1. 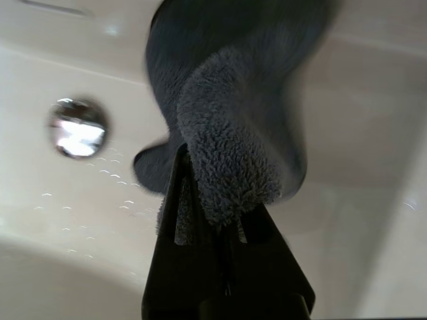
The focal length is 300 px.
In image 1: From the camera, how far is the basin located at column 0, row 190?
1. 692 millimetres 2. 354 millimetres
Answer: 2
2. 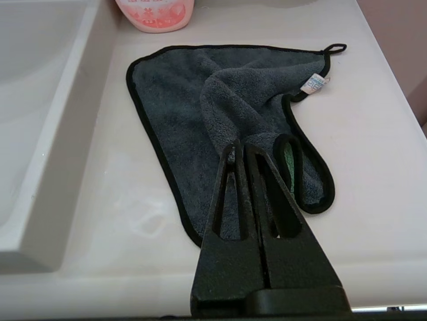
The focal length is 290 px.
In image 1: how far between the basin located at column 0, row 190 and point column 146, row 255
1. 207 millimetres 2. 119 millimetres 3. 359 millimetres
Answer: 1
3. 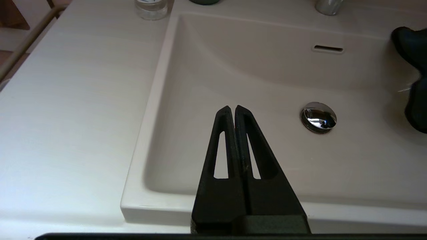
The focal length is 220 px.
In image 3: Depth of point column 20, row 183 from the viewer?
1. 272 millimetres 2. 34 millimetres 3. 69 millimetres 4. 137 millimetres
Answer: 1
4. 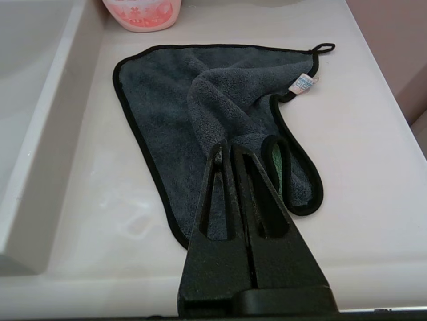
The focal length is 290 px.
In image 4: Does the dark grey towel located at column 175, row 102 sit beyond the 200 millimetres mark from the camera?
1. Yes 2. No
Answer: 1
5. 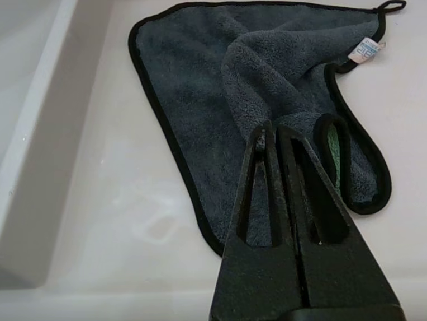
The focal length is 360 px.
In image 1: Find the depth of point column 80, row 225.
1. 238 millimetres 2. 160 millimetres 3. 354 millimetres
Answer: 3
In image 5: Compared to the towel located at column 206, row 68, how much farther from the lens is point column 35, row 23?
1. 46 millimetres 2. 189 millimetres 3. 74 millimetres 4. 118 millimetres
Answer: 3
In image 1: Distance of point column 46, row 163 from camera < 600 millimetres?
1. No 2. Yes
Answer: 2
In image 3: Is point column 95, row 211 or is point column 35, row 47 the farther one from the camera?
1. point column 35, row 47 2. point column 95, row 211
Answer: 1
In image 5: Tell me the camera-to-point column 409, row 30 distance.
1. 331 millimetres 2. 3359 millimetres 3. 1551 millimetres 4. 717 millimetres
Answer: 1
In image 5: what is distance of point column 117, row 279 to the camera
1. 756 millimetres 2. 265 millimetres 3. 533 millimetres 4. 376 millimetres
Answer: 2
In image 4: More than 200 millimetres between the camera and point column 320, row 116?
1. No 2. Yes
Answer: 2
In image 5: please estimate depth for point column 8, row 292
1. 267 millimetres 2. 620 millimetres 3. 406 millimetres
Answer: 1
